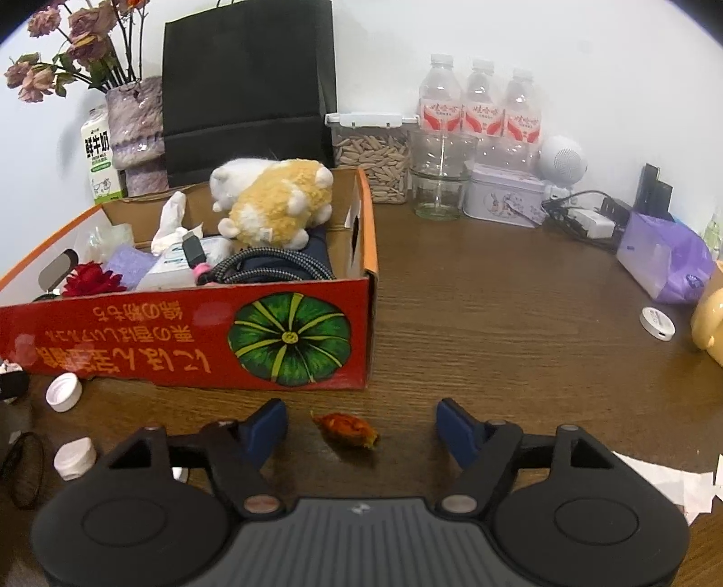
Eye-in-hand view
In the real scene, pixel (546, 503) and pixel (564, 356) are separated by 18.4 centimetres, point to point.
The range from the camera to pixel (349, 211) is 33.3 centimetres.
The estimated distance from pixel (317, 463) to pixel (349, 211) is 26.0 centimetres.
